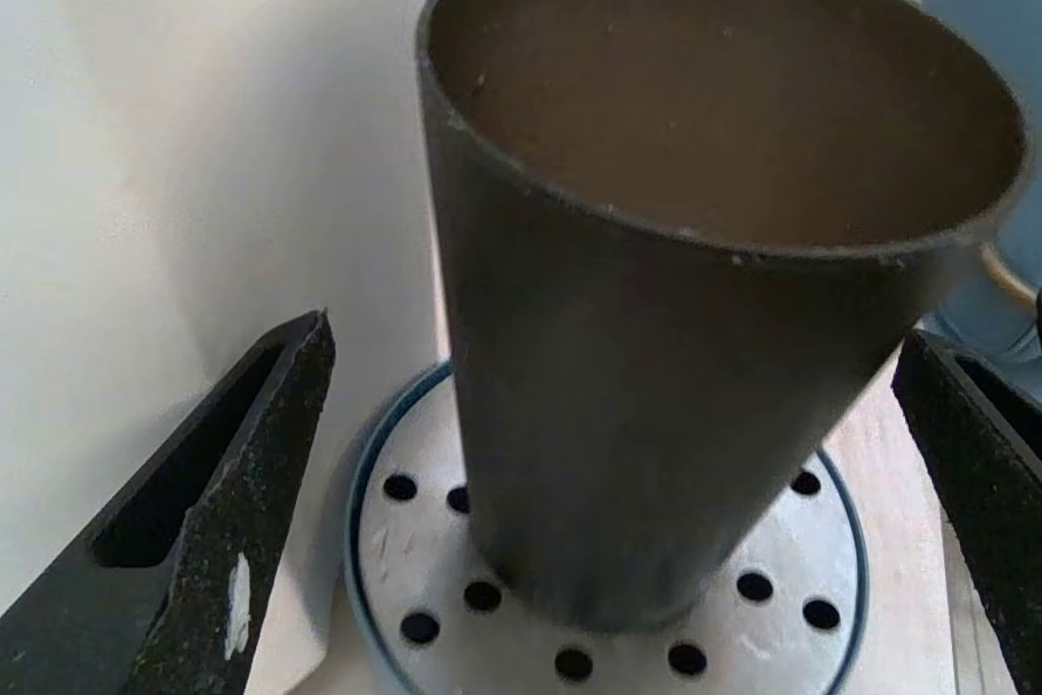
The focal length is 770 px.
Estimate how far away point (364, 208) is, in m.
0.145
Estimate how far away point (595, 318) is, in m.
0.088
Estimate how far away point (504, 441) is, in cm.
12.2
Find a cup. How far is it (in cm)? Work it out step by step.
Position in the image: (661, 408)
Edge pixels: (446, 304), (981, 240)
Apparent size = √((981 − 446)² + (304 − 240)²) = 539 px
Actual size ≈ 6.7 cm
Depth = focal length × actual size ÷ apparent size = 770 × 6.7 ÷ 539 = 9.6 cm
